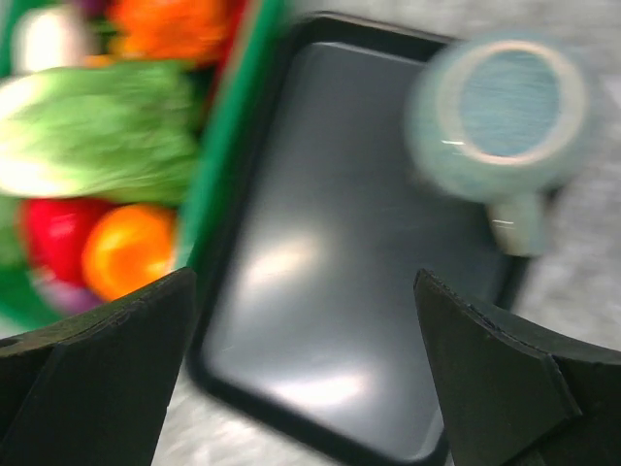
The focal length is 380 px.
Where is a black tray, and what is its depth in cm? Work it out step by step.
Location: (309, 342)
Edge pixels: (238, 200), (516, 287)
Apparent span = √((516 - 238)² + (287 - 200)²) = 291 px
Actual span ≈ 23.3 cm
Distance = focal length · actual span / apparent span = 380 · 23.3 / 291 = 30.4 cm
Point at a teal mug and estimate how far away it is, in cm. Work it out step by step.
Location: (501, 118)
Edge pixels: (466, 198), (538, 34)
Apparent span = √((538 - 466)² + (198 - 34)²) = 179 px
Actual span ≈ 10.0 cm
Distance = focal length · actual span / apparent span = 380 · 10.0 / 179 = 21.2 cm
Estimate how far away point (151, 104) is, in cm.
25.0
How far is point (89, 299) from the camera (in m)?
0.332
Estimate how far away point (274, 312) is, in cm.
33.5
